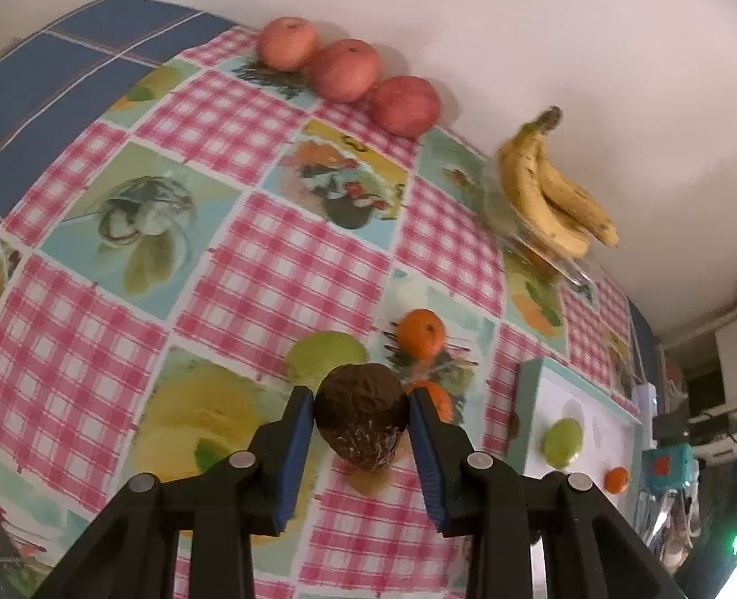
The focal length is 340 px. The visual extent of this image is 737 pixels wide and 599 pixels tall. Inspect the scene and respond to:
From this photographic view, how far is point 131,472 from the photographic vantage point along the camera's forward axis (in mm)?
138

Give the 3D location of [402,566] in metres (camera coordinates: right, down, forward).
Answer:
(0.026, 0.188, 0.186)

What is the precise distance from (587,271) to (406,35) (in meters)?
0.356

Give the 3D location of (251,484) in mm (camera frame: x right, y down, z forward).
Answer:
(-27, 43, 67)

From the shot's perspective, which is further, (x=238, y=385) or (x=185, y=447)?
(x=238, y=385)

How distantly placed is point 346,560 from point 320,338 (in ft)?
0.487

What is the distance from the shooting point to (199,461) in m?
0.161

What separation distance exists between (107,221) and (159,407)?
0.431ft

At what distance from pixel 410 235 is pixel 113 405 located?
0.261m

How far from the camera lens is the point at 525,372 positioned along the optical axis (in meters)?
0.288

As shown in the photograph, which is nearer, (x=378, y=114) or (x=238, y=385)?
(x=238, y=385)

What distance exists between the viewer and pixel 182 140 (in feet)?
0.739

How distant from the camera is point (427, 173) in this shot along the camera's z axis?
356 mm

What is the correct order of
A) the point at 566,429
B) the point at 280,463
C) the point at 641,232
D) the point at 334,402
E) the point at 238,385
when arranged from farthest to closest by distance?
the point at 641,232
the point at 566,429
the point at 238,385
the point at 334,402
the point at 280,463

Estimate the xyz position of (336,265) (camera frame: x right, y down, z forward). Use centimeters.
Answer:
(-2.4, -2.5, 25.2)

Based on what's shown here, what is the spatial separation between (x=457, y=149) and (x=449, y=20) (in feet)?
0.577

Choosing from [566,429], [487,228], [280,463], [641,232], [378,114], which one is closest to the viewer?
[280,463]

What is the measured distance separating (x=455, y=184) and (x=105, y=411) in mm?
394

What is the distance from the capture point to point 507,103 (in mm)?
365

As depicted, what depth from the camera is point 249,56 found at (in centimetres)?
30.5

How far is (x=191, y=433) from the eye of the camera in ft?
0.541

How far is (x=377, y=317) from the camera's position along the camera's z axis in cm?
25.3

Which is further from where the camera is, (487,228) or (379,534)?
(487,228)
